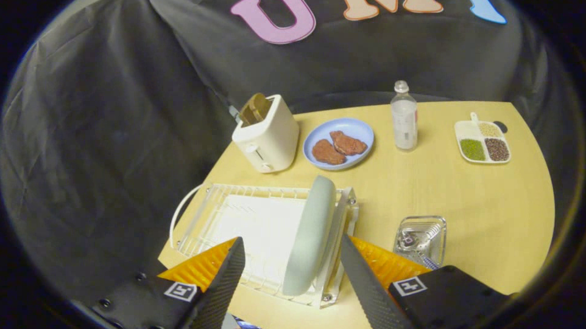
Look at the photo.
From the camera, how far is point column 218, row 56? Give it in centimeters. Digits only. 70.8
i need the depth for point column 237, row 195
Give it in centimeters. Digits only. 54.8
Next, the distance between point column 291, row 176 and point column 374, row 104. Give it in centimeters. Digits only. 49.7
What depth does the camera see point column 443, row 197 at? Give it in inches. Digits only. 12.3
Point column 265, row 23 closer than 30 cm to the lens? No
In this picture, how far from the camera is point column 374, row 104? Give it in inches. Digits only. 28.7
